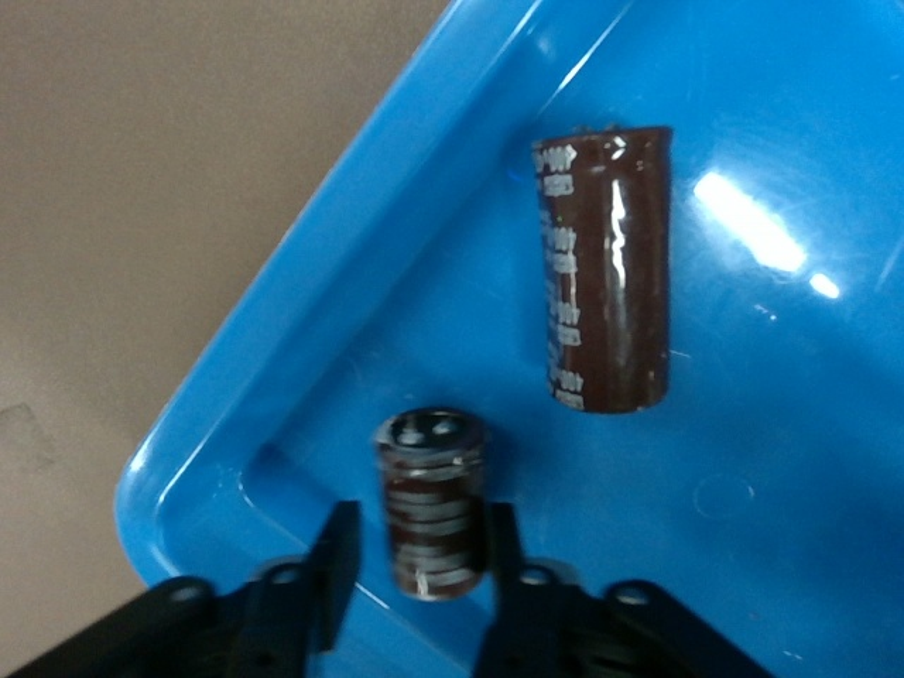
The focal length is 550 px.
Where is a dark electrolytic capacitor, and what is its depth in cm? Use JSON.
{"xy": [431, 520], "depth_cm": 13.2}
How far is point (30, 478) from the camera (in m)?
0.19
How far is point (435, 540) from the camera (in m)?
0.13
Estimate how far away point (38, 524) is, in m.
0.20
